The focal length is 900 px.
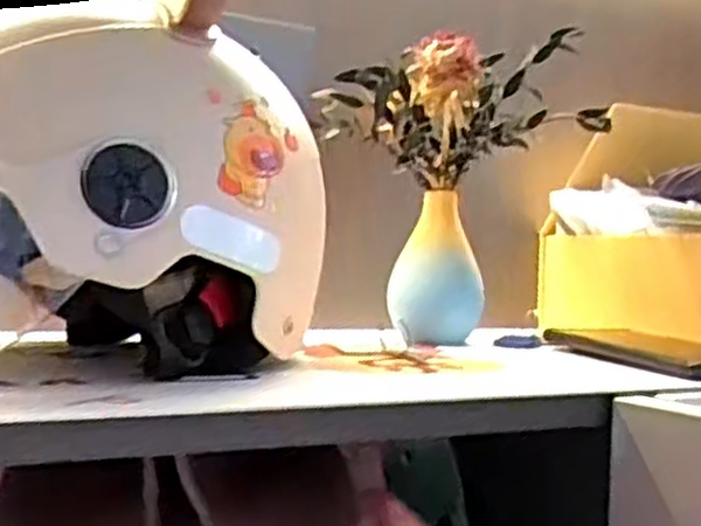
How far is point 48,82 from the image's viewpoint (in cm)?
39.0

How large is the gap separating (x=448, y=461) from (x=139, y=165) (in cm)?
30.6

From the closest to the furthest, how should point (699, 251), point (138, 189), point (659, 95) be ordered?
point (138, 189), point (699, 251), point (659, 95)

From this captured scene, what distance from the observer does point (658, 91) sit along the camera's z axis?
3.141 feet

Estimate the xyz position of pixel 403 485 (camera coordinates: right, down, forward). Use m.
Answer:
(0.036, 0.149, 0.600)

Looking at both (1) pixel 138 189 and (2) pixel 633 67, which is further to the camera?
(2) pixel 633 67

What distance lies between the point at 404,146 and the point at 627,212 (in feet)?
0.681

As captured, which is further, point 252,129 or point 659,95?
point 659,95

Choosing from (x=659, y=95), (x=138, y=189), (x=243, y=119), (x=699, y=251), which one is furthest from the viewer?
(x=659, y=95)

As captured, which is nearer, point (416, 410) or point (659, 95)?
point (416, 410)

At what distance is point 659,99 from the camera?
964mm

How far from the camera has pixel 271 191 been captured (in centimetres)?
43.8

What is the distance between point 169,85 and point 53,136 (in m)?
0.057

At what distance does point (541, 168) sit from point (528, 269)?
9.2 centimetres

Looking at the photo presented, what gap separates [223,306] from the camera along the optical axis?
1.449ft

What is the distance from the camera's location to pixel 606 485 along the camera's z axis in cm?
43.7

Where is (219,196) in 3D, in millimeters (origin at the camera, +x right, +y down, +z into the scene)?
(-60, -30, 410)

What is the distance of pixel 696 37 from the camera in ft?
3.031

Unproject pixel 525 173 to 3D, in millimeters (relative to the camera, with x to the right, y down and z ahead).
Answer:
(151, -77, 771)

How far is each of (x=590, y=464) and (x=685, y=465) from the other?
0.058m

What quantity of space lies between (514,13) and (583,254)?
0.223 m

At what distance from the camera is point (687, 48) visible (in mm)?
931

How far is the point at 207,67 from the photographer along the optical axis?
42.2 cm
